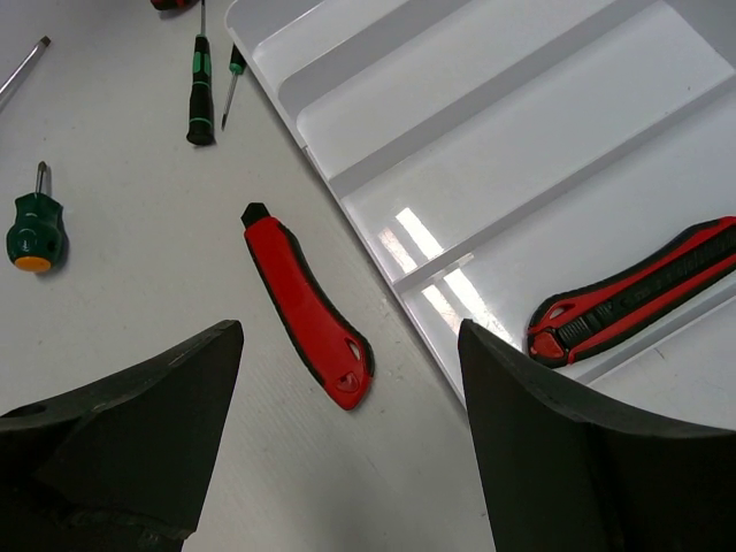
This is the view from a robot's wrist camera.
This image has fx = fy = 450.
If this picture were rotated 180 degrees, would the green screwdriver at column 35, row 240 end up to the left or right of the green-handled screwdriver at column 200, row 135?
right

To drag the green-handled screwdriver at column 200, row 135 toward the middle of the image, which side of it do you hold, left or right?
right

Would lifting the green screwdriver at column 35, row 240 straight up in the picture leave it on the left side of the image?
yes

